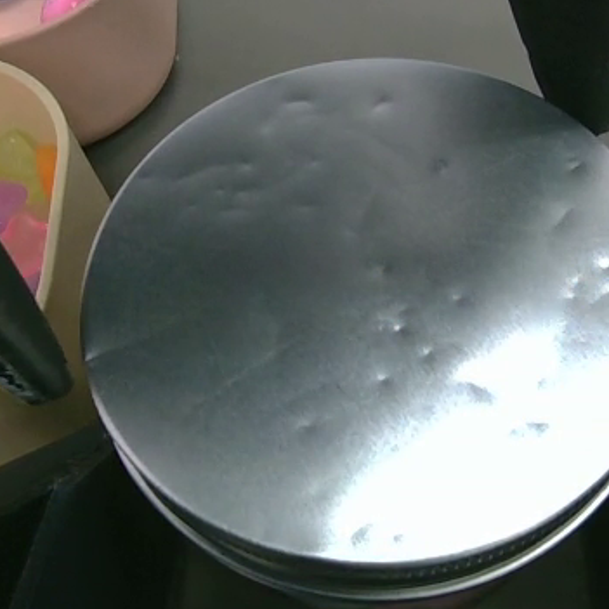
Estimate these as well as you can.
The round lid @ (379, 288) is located 65 mm from the end effector's fingertips.
